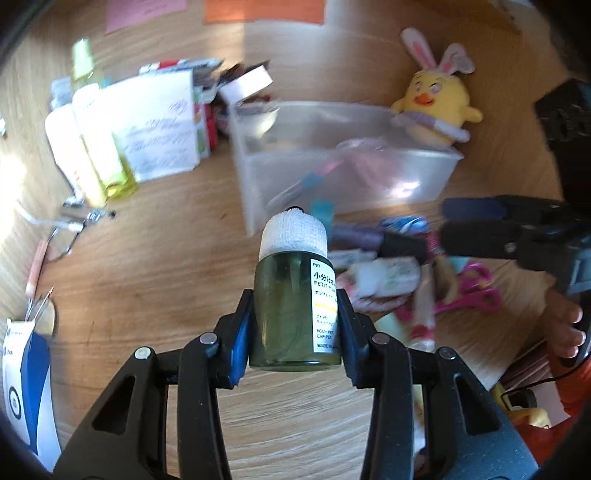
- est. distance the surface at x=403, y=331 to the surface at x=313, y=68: 0.434 m
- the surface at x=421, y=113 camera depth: 0.329 m
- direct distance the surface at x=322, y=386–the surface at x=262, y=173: 0.152 m
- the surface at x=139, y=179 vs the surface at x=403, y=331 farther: the surface at x=139, y=179
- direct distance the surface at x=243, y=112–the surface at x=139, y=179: 0.172 m
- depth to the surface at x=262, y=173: 0.160 m
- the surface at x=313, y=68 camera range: 0.335 m
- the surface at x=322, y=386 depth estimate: 0.121 m
